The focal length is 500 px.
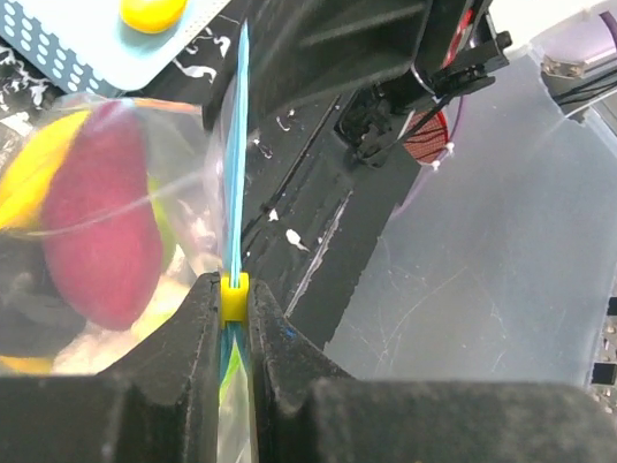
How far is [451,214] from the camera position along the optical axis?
2.031ft

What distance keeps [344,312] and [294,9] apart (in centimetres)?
39.1

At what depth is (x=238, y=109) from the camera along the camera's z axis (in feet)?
0.460

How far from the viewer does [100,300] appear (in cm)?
20.0

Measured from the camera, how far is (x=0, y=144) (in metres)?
0.348

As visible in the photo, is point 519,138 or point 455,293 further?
point 519,138

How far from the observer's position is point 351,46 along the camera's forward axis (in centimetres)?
17.5

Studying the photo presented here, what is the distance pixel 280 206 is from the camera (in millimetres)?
486

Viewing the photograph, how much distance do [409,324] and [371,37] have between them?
0.416 metres

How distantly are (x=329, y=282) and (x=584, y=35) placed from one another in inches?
21.99

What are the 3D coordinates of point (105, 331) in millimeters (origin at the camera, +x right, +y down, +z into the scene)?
(-84, 41, 196)

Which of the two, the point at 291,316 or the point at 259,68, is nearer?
the point at 259,68

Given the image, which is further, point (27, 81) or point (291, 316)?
point (291, 316)

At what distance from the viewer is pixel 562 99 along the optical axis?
79.9 centimetres

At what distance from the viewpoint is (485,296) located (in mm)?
627

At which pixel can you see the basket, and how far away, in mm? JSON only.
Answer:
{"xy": [50, 15], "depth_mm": 305}

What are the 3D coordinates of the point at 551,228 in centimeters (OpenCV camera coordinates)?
(33.0, -0.4, 73.0)

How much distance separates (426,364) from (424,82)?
0.296 meters
